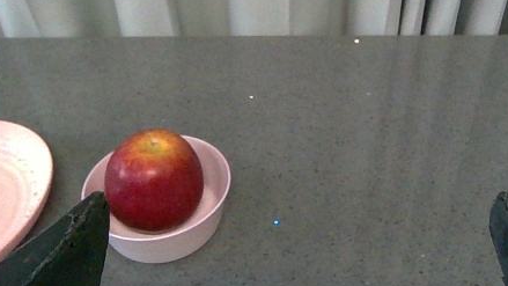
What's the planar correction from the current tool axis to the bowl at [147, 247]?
94 mm to the left, 197 mm down
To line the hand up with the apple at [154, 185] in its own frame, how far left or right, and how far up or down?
89 mm to the left, 156 mm down
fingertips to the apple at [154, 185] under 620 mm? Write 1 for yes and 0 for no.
1
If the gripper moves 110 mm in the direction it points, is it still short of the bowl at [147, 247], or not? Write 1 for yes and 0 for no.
1
